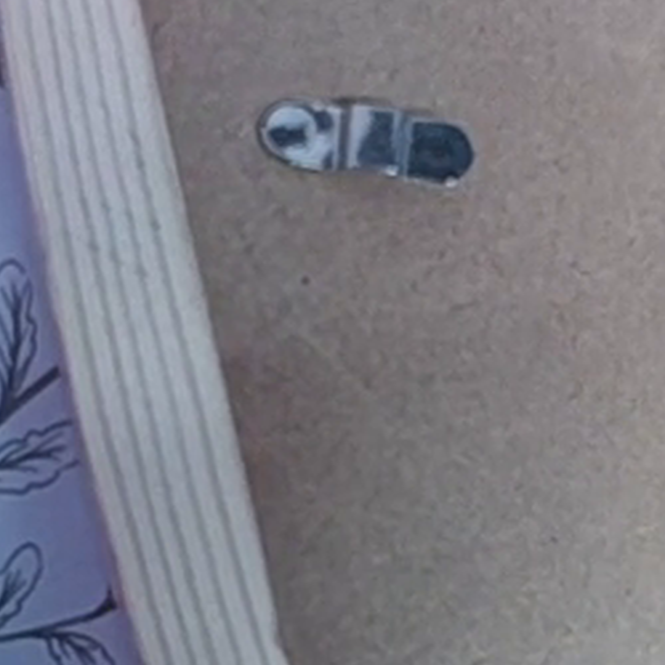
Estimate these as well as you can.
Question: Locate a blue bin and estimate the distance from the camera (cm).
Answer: Not in this picture.

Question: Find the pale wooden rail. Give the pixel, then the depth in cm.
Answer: (139, 395), 8.6 cm

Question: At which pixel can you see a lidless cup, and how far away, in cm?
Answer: Lidless cup not found.

